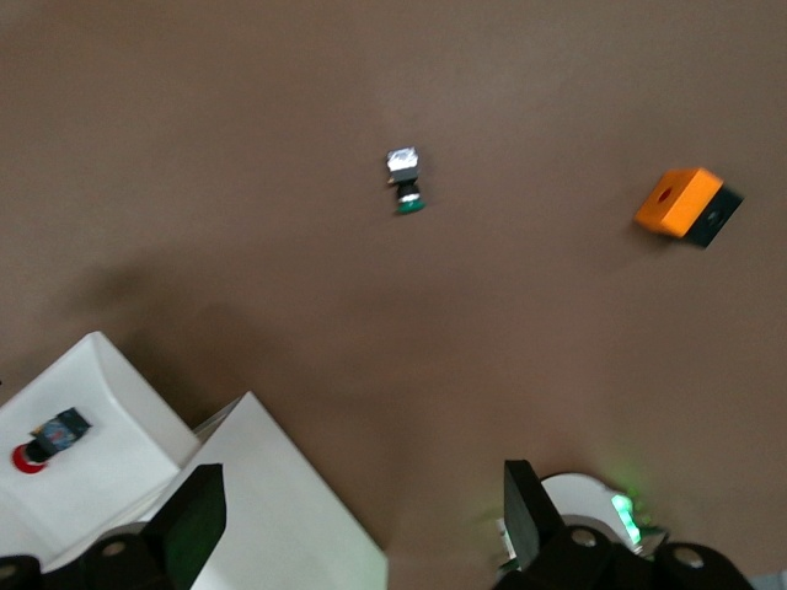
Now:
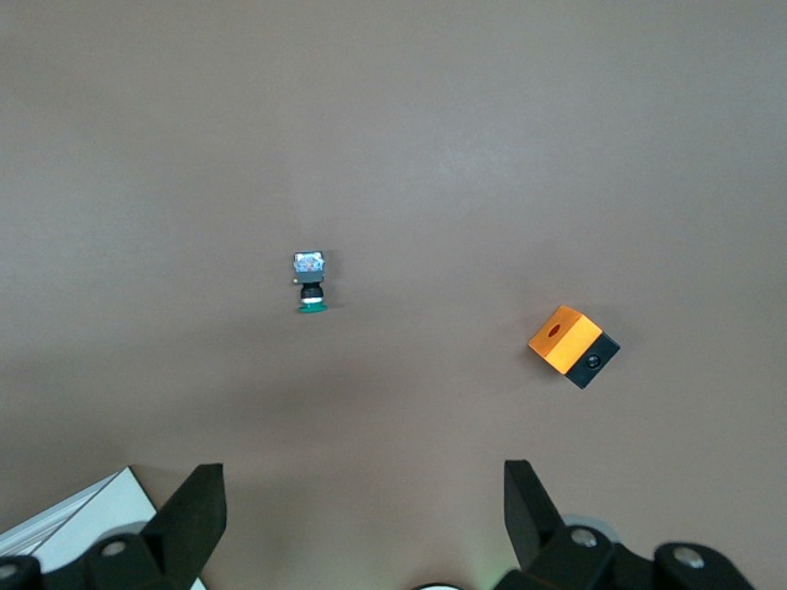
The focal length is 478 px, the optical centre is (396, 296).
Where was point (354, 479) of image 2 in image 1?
[469, 378]
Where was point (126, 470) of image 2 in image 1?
[248, 393]
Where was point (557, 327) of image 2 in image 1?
[668, 190]
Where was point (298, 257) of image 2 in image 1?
[391, 156]
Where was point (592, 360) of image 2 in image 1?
[712, 217]
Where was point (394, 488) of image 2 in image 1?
[509, 382]
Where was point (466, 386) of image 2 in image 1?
[574, 269]
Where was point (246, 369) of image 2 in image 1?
[351, 279]
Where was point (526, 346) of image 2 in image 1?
[634, 217]
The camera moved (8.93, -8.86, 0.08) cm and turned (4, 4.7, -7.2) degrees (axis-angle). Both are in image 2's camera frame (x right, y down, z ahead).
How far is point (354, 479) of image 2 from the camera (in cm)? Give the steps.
In image 1: (469, 378)
Lens distortion: small
Corrected for the turn = (469, 378) rotated by (-4, -4.7, 7.2) degrees = (417, 418)
Disparity in x = 417 - 354 = 63 px
Pixels from centre = 417 - 396 = 21 px
Depth = (focal length × move right - pixels from centre × move ahead) / disparity = (478 × 8.93 - 21 × 0.08) / 63 = (4268.54 - 1.68) / 63 = 4266.86 / 63 = 67.7 cm
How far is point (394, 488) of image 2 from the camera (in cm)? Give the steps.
In image 1: (509, 382)
Lens distortion: small
Corrected for the turn = (509, 382) rotated by (-4, -4.7, 7.2) degrees = (456, 426)
Disparity in x = 456 - 394 = 62 px
Pixels from centre = 456 - 396 = 60 px
Depth = (focal length × move right - pixels from centre × move ahead) / disparity = (478 × 8.93 - 60 × 0.08) / 62 = (4268.54 - 4.8) / 62 = 4263.74 / 62 = 68.8 cm
